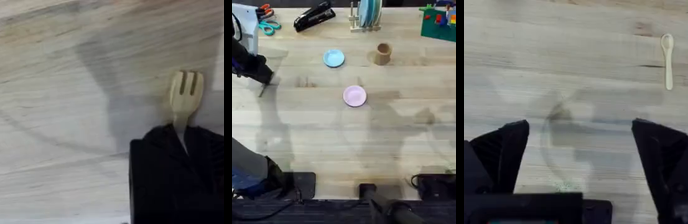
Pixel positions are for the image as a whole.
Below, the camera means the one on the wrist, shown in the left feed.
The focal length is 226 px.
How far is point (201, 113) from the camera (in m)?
0.199
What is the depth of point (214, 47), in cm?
17.2
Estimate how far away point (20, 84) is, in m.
0.186
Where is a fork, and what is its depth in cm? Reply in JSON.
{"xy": [185, 99], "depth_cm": 20.0}
